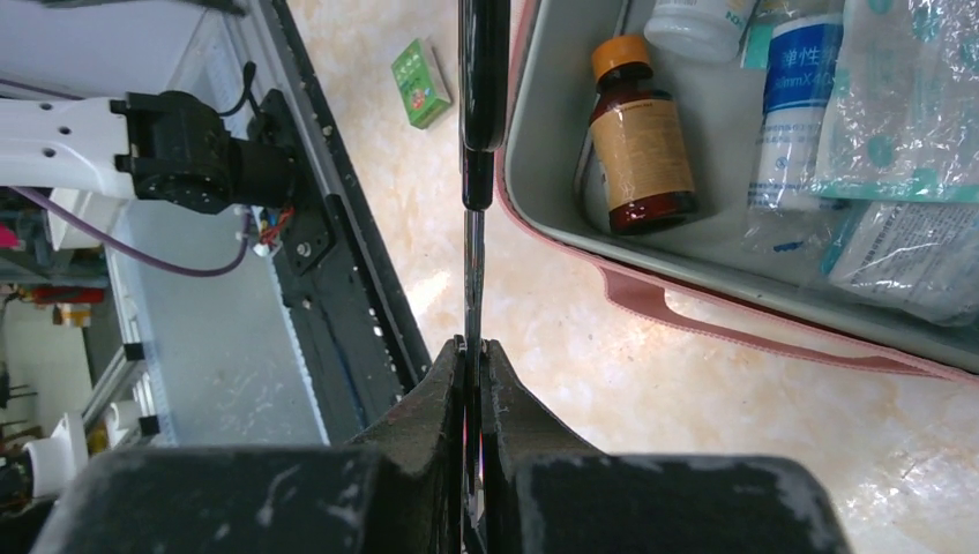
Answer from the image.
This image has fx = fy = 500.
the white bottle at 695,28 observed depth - 9.2 inches
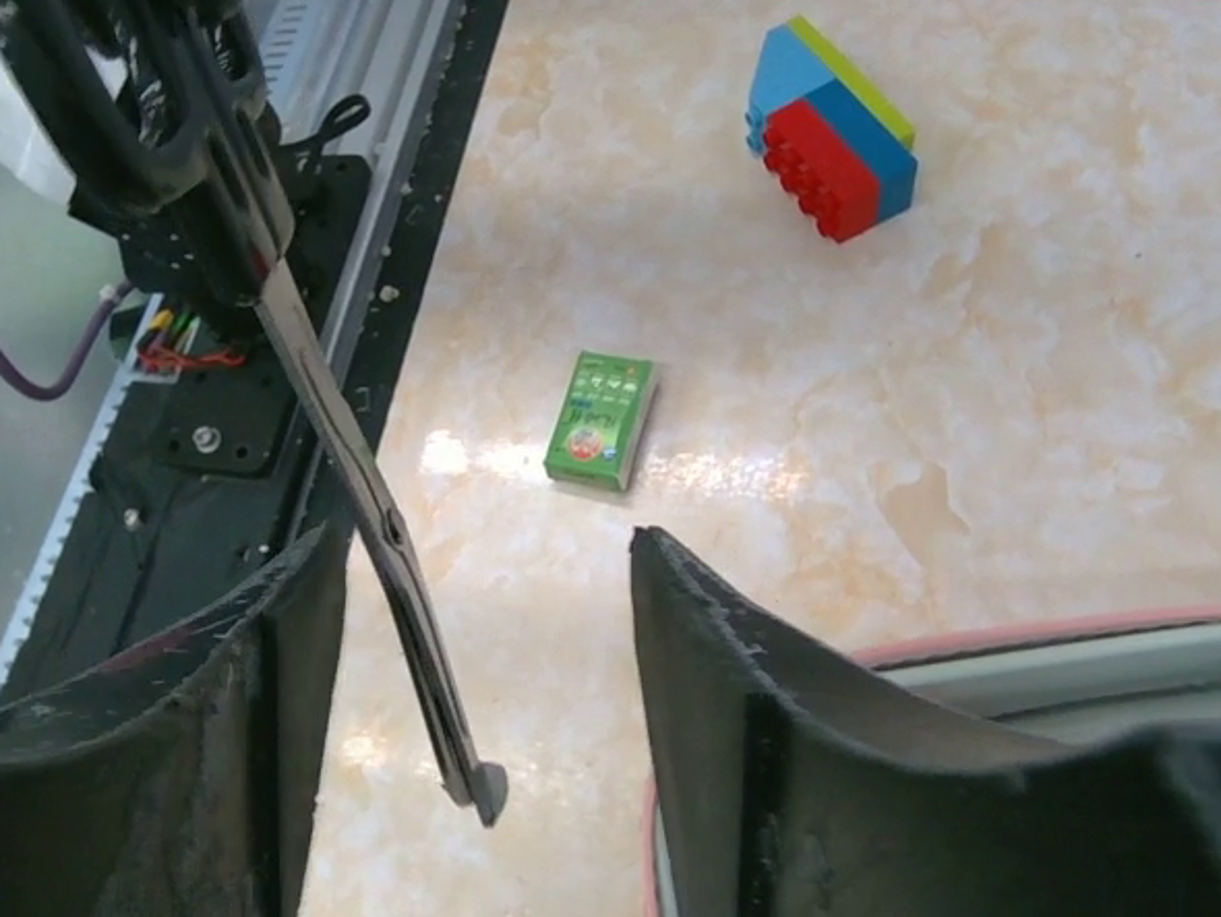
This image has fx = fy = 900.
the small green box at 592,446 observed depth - 15.2 inches
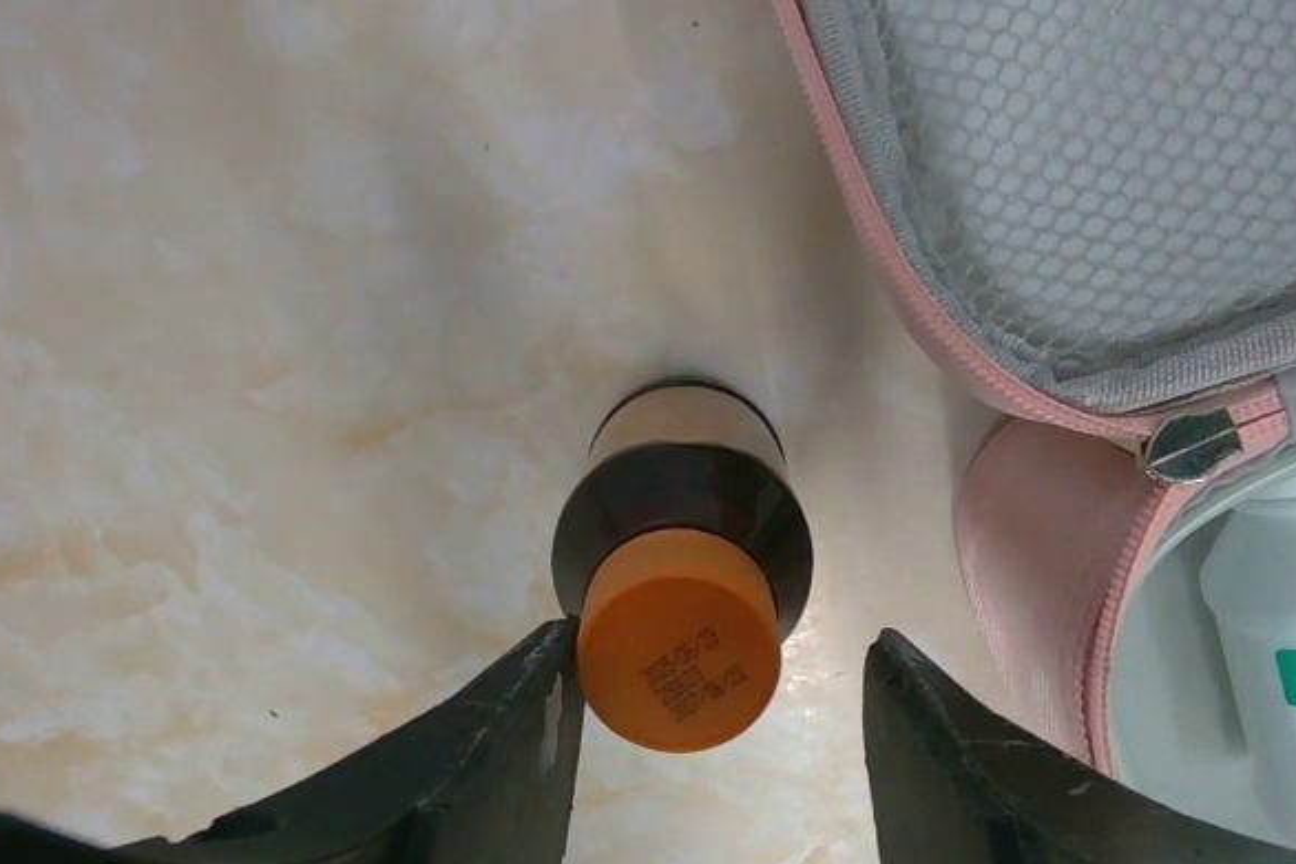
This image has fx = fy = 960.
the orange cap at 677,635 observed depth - 5.1 inches
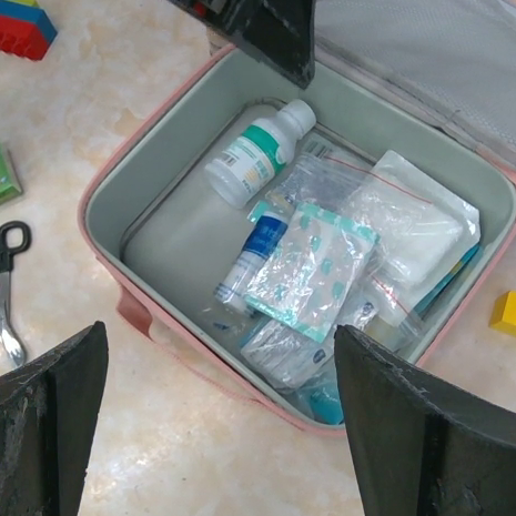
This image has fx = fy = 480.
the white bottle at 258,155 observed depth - 14.9 inches
